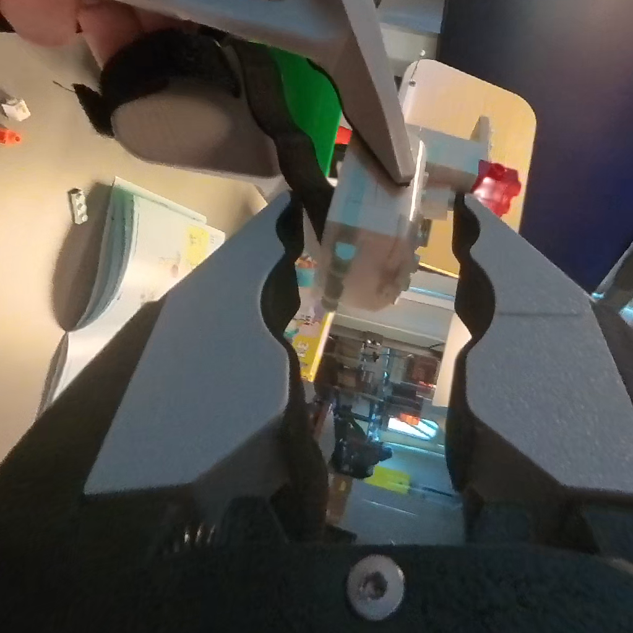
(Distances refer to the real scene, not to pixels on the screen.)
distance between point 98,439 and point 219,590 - 3.1 centimetres
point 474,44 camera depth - 142.0 centimetres
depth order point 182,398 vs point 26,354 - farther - point 26,354
